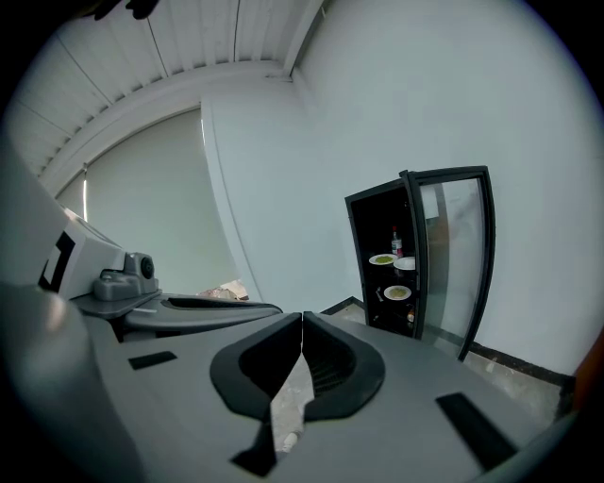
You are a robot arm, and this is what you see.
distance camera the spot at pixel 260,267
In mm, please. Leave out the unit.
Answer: 1134
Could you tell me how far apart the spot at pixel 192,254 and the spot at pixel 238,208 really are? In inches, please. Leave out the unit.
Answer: 22.5
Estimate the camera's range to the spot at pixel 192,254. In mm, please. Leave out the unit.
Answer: 1039
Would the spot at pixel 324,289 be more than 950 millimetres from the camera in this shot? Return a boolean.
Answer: true
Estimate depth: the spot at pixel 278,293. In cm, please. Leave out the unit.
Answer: 119.9
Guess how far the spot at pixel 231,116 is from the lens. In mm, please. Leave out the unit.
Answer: 958
